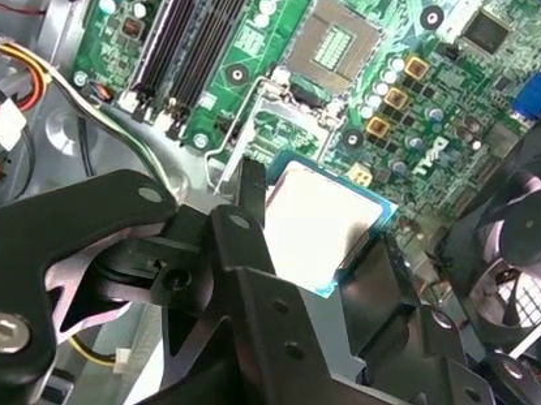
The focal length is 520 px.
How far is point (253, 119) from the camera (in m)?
0.290
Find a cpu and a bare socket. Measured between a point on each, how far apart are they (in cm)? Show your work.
Cpu: pixel (320, 225), depth: about 14.8 cm
Bare socket: pixel (333, 38), depth: about 26.9 cm
Offset across the image: about 10.7 cm
Depth offset = 26.9 - 14.8 = 12.1 cm
Total distance = sqrt(offset across the image^2 + depth offset^2) = sqrt(10.7^2 + 12.1^2) = 16.2 cm
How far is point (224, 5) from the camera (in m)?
0.259
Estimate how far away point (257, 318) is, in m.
0.082
